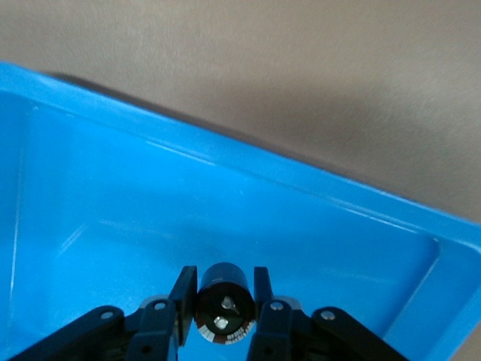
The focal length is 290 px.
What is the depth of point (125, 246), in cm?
20.6
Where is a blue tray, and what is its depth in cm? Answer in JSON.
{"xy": [121, 195], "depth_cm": 19.3}
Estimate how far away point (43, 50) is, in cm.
16.6
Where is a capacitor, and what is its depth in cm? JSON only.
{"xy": [224, 313], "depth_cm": 13.7}
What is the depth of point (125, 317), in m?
0.116
